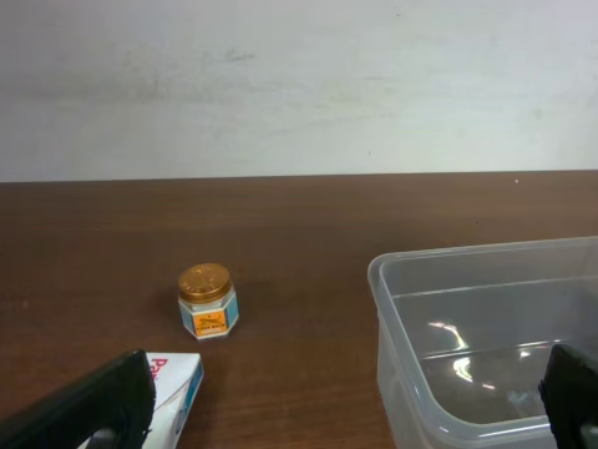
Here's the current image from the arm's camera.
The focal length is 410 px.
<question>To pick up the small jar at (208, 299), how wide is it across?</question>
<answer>4.2 centimetres.</answer>
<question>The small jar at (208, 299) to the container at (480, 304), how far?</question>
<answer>20.3 centimetres.</answer>
